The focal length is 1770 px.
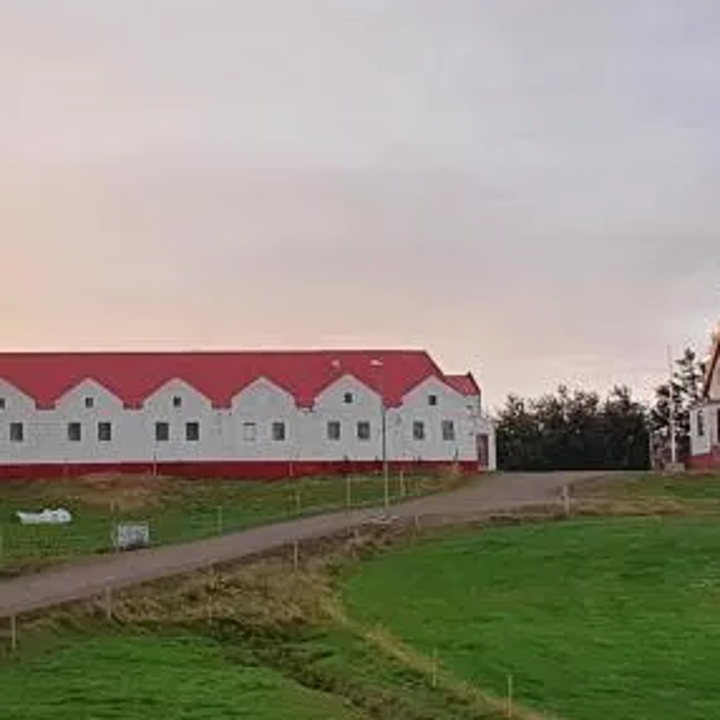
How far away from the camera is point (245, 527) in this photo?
6611 centimetres

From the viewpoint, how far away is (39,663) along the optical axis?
39.2 metres

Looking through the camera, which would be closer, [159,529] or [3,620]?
[3,620]

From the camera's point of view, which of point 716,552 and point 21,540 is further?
point 21,540

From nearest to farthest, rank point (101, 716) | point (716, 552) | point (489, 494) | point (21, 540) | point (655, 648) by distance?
point (101, 716) < point (655, 648) < point (716, 552) < point (21, 540) < point (489, 494)

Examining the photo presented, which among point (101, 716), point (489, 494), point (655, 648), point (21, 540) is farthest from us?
point (489, 494)

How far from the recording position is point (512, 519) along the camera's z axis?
64.4m

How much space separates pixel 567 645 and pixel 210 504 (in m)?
40.2

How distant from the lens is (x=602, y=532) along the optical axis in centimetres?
5921

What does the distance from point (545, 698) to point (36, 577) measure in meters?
22.7

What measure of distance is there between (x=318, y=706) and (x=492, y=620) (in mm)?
10383

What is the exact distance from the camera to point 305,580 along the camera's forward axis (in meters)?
49.1

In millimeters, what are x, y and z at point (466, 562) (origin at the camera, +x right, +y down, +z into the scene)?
(3285, 6183, 54301)

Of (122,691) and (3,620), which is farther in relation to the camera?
(3,620)

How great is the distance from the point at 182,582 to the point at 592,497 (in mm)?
28011

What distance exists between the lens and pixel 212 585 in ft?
156

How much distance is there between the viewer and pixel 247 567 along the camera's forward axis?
170 ft

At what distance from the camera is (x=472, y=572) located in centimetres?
5239

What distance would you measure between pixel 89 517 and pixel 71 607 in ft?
108

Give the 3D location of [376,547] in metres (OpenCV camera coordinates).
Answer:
(0.55, 6.03, 57.48)

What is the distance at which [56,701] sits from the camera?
3446 centimetres

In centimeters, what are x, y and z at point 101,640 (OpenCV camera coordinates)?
(-591, 644, 4176)

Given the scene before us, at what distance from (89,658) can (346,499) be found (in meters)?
38.7
